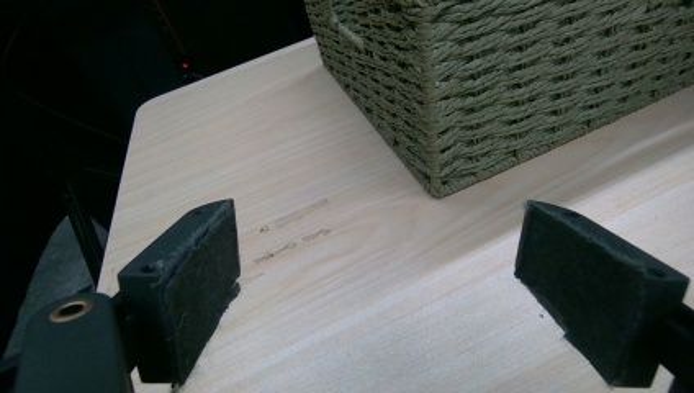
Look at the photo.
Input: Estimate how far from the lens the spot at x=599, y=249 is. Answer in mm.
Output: 73 millimeters.
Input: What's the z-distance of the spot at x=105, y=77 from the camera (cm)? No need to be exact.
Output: 102 centimeters.
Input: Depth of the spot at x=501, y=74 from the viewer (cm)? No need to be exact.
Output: 19 centimeters.
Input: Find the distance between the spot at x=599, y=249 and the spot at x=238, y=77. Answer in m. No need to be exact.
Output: 0.44 meters.
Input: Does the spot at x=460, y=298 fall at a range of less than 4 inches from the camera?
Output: No.
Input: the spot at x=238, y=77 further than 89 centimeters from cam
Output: No.
